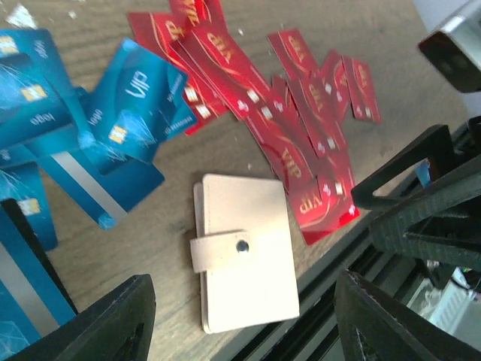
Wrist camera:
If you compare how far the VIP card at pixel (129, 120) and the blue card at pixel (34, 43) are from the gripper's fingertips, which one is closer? The VIP card.
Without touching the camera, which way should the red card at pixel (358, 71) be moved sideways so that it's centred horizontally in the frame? Left.
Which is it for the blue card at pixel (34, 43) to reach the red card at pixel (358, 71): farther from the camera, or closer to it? Farther.
